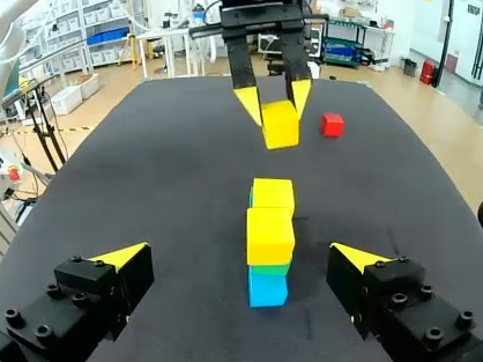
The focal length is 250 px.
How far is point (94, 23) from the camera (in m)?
3.36
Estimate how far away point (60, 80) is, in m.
3.38
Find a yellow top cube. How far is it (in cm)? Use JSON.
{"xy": [270, 193], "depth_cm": 18.1}
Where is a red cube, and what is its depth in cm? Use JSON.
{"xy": [332, 124], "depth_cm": 40.2}
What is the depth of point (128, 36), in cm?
346.9
